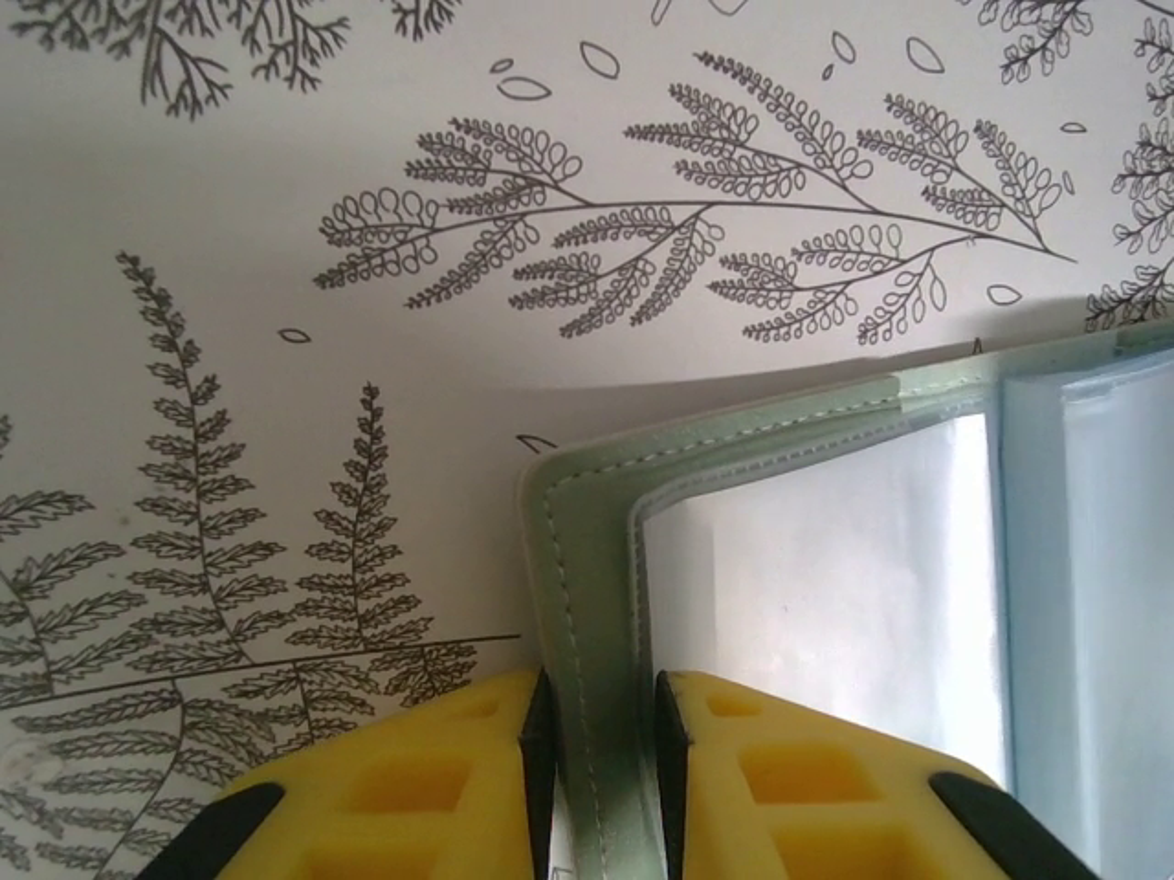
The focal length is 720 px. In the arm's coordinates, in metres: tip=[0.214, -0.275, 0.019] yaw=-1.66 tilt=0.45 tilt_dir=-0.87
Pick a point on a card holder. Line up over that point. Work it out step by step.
Card holder: pixel (771, 431)
Where the gripper would land: (602, 696)
Error right in the image ≈ 0.025 m
Error up in the image ≈ 0.034 m
Image right, in the arm's axes = (cos(yaw), sin(yaw)) = (cos(-1.66), sin(-1.66)) = (-0.089, -0.996)
Image up, in the arm's axes = (-sin(yaw), cos(yaw)) = (0.996, -0.089)
Move = error right · image right + error up · image up = 0.025 · (-0.089, -0.996) + 0.034 · (0.996, -0.089) = (0.032, -0.028) m
New position = tip + move = (0.214, -0.275) + (0.032, -0.028) = (0.246, -0.303) m
Length of the move = √(0.032² + (-0.028)²) = 0.043 m
Lined up before the move (within 0.02 m)? 0.043 ≥ 0.02, so no
